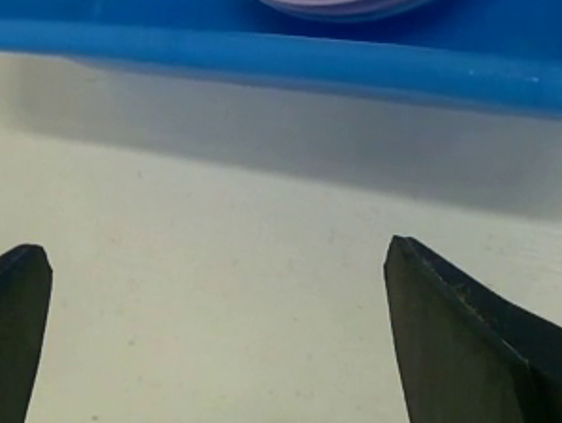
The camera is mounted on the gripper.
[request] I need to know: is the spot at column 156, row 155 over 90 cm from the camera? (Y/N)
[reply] N
